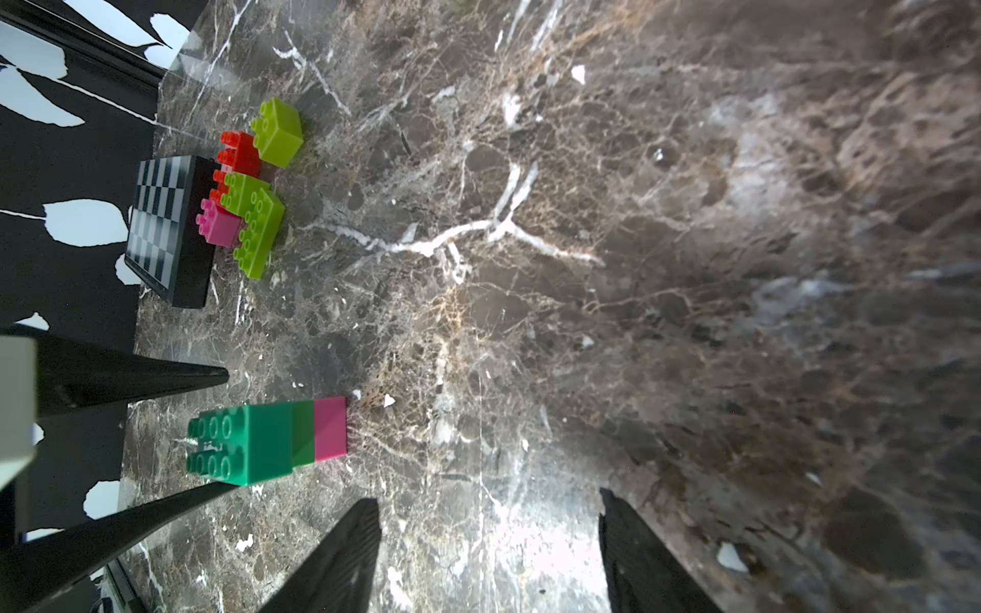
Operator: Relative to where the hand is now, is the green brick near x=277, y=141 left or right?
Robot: Going by the photo, left.
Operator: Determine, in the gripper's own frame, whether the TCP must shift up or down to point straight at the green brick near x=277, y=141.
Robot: It's up.
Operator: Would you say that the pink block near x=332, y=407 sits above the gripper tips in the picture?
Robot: Yes.
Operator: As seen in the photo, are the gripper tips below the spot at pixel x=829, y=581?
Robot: No.
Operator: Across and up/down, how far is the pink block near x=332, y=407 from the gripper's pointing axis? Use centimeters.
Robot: Move the gripper 8.9 cm left and 4.3 cm down.
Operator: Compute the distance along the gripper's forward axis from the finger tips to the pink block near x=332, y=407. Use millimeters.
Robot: Around 90 mm forward.
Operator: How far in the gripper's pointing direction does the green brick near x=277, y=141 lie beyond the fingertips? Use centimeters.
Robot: About 22.2 cm along the axis.
